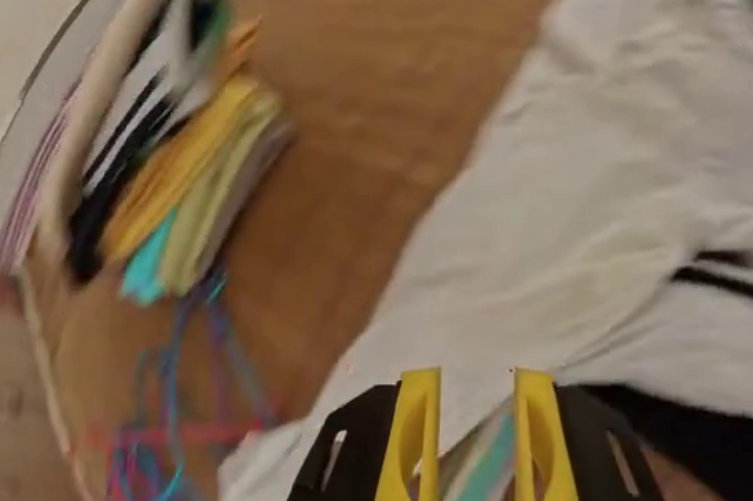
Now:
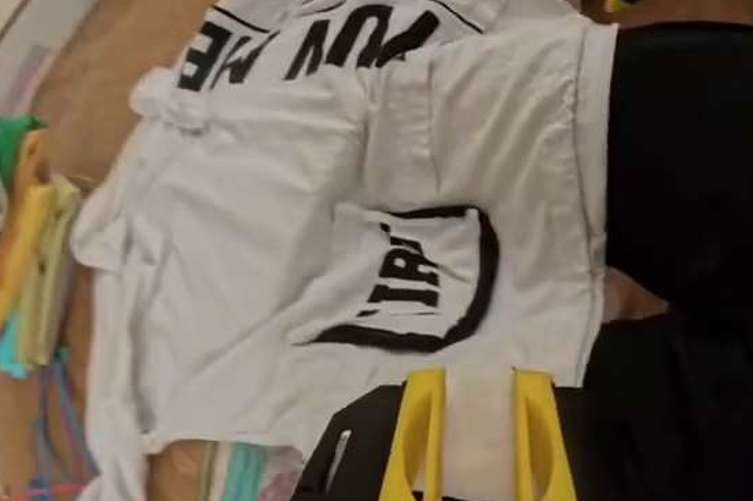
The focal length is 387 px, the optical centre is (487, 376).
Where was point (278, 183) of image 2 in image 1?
[609, 153]
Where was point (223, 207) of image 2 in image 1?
[536, 159]
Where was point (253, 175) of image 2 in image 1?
[572, 137]
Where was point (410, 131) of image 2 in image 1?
[738, 148]
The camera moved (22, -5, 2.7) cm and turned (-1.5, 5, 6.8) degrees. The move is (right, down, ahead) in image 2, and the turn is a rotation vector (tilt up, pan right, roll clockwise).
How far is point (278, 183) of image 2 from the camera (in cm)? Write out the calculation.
Same point in image 1: (609, 153)
Lens distortion: too large to triangulate
Estimated depth ~ 25.9 cm
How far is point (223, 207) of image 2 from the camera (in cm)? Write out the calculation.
Same point in image 1: (536, 159)
Lens distortion: too large to triangulate
Estimated depth ~ 26.9 cm
